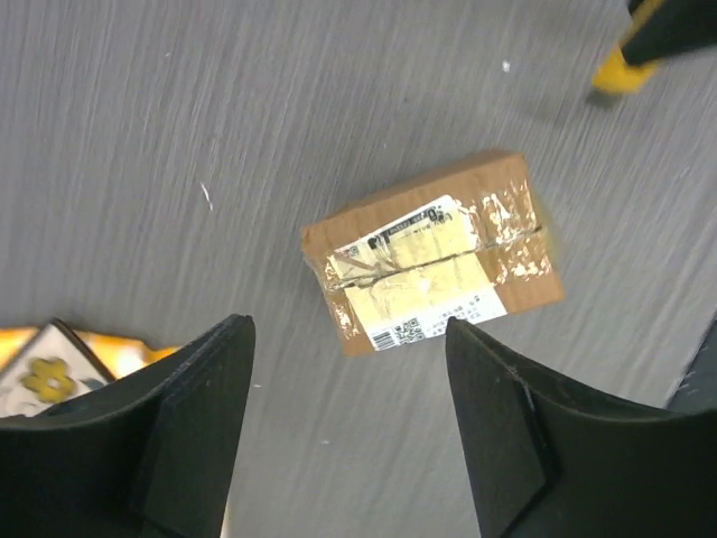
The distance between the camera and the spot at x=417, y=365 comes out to 336 mm.
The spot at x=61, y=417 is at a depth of 66 mm.
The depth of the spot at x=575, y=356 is 313 mm.
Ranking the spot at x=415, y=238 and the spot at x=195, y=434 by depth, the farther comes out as the spot at x=415, y=238.
